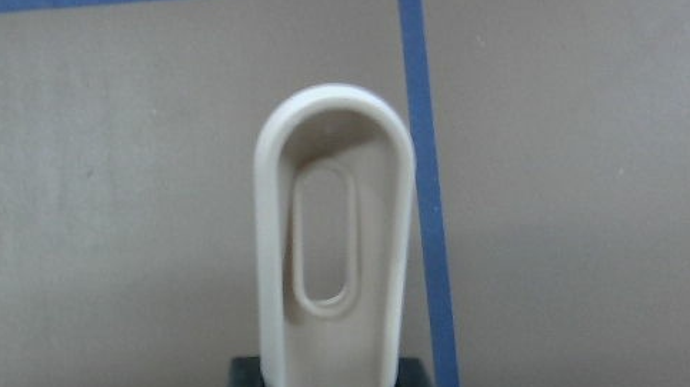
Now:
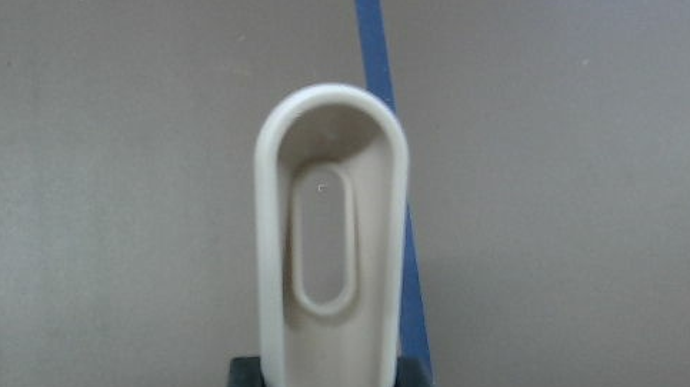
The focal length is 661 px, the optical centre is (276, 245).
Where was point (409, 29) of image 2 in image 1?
[466, 127]
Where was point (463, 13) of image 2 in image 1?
[521, 110]
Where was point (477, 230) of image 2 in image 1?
[524, 332]
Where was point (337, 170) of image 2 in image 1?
moved
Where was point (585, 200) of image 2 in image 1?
[627, 303]
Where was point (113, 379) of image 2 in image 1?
out of view
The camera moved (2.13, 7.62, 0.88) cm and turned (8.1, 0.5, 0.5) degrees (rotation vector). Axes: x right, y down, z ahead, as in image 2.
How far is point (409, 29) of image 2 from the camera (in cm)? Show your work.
In image 1: (466, 127)
Lens distortion: small
Corrected for the turn = (466, 127) rotated by (-8.1, -0.5, -0.5) degrees = (456, 220)
Parallax in y = 220 - 29 = 191 px
Pixels from centre = 220 - 245 = -25 px
Depth = (focal length * move down - pixels from centre * move ahead) / parallax = (661 * 7.62 - (-25) * 0.88) / 191 = (5036.82 - (-22)) / 191 = 5058.82 / 191 = 26.5 cm
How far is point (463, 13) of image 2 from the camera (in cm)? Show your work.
In image 1: (521, 110)
Lens distortion: small
Corrected for the turn = (521, 110) rotated by (-8.1, -0.5, -0.5) degrees = (509, 203)
Parallax in y = 203 - 13 = 190 px
Pixels from centre = 203 - 245 = -42 px
Depth = (focal length * move down - pixels from centre * move ahead) / parallax = (661 * 7.62 - (-42) * 0.88) / 190 = (5036.82 - (-36.96)) / 190 = 5073.78 / 190 = 26.7 cm
